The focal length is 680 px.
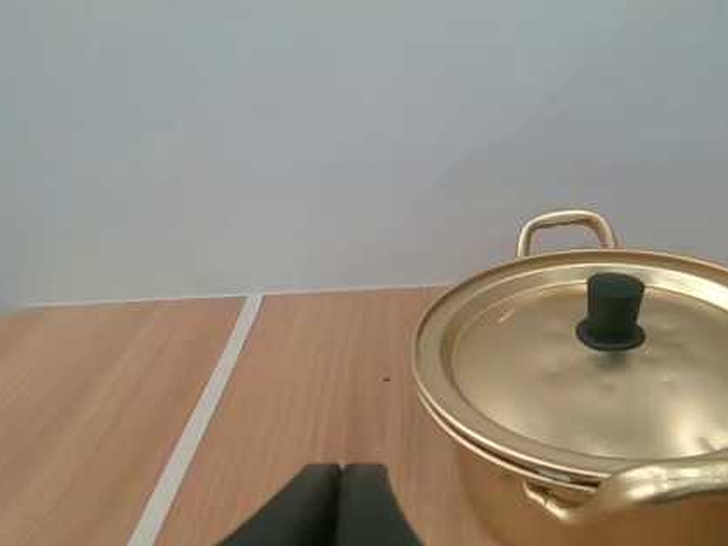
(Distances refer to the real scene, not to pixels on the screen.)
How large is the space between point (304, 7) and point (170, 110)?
111 millimetres

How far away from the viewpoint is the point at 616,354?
25.9cm

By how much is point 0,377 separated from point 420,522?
0.306 meters

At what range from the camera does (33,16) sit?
0.439 m

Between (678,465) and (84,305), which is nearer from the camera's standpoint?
(678,465)

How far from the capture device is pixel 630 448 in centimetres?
22.1

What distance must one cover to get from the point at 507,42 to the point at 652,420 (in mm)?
272

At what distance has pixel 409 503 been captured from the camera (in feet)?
0.997

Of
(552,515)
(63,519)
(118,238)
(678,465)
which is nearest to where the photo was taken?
(678,465)

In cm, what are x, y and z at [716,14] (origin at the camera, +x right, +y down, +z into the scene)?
(21.1, -15.5, 39.8)

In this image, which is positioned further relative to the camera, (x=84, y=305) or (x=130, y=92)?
(x=84, y=305)

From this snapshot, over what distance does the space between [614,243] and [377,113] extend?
17.8 centimetres

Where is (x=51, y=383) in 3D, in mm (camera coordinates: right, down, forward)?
(-196, 70, 434)

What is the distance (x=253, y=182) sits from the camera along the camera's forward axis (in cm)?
47.7

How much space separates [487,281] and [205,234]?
242 mm

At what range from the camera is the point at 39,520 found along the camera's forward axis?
12.69 inches

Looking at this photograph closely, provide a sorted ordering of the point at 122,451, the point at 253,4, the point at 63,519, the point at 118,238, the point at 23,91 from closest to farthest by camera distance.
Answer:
the point at 63,519, the point at 122,451, the point at 253,4, the point at 23,91, the point at 118,238

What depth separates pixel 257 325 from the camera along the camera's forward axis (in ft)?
1.553

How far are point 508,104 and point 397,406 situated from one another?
0.679ft

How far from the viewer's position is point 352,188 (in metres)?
0.472

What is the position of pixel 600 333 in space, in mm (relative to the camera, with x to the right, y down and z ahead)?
(96, 24, 265)

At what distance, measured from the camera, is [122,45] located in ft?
1.451
